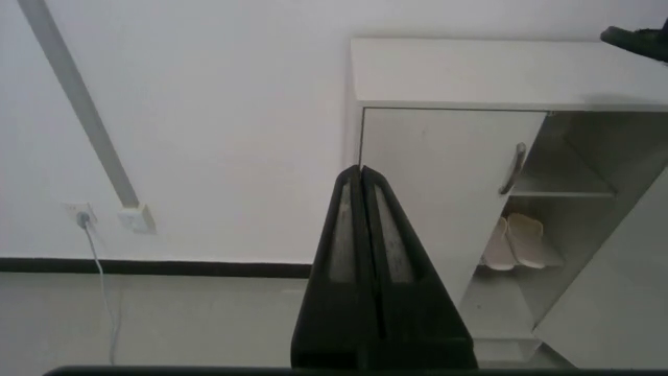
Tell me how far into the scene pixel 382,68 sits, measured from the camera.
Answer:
54.5 centimeters
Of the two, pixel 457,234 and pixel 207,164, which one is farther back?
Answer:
pixel 207,164
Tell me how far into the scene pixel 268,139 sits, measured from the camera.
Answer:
83.7 centimeters
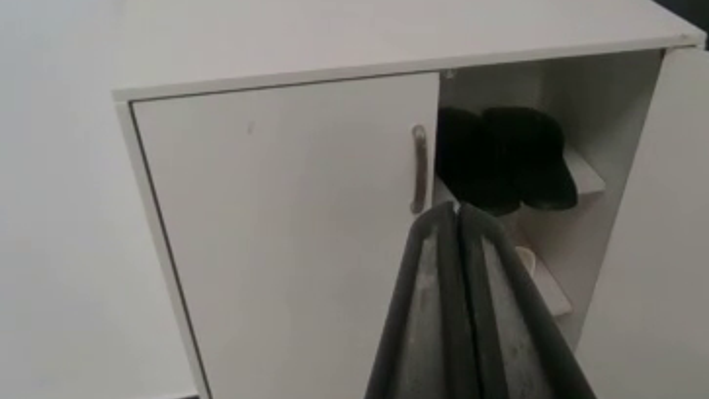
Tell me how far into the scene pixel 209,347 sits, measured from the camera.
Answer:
67.3 centimeters
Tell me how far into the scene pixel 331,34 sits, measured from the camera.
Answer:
59.1 centimeters
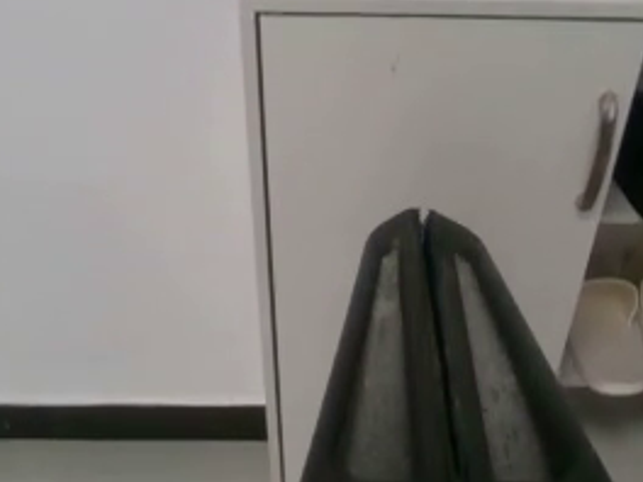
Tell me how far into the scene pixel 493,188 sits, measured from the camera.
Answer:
59.1 centimeters
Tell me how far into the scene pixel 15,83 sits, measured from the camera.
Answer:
86.7 centimeters
